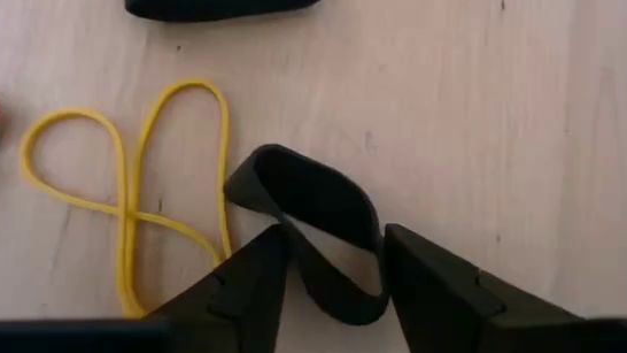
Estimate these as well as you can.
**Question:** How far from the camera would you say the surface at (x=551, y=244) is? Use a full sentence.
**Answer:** The surface at (x=551, y=244) is at a depth of 12.4 cm.

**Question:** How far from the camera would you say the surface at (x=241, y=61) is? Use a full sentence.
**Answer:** The surface at (x=241, y=61) is at a depth of 11.2 cm.

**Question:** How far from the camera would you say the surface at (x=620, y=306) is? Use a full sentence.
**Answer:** The surface at (x=620, y=306) is at a depth of 12.7 cm.

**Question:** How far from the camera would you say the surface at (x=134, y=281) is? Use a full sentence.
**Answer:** The surface at (x=134, y=281) is at a depth of 10.1 cm.

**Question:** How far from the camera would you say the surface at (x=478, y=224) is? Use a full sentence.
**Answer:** The surface at (x=478, y=224) is at a depth of 12.0 cm.

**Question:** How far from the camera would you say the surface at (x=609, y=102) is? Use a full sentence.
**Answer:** The surface at (x=609, y=102) is at a depth of 13.3 cm.

